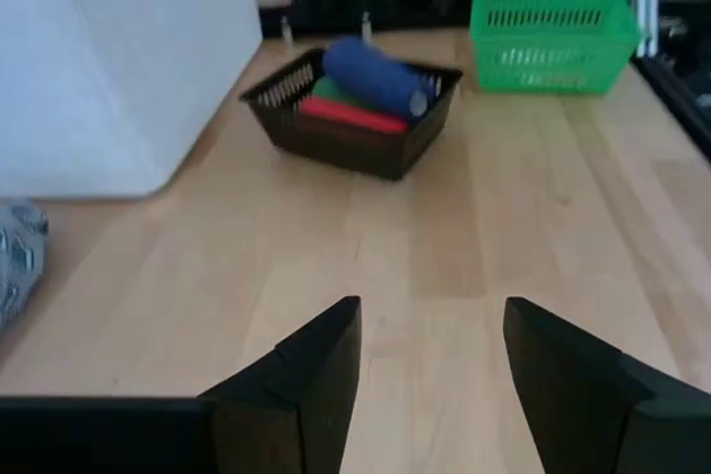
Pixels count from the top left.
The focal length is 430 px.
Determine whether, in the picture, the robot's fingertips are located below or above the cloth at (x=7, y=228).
below
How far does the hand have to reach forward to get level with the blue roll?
25.9 centimeters
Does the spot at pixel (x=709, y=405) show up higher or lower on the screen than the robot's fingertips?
lower
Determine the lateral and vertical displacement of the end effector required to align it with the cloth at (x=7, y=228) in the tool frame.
left: 25.4 centimeters and down: 2.8 centimeters
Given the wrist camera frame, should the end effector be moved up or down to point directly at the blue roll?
up
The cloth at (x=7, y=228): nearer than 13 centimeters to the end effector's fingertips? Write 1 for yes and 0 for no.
0
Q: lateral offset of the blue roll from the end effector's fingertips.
left: 2.2 centimeters
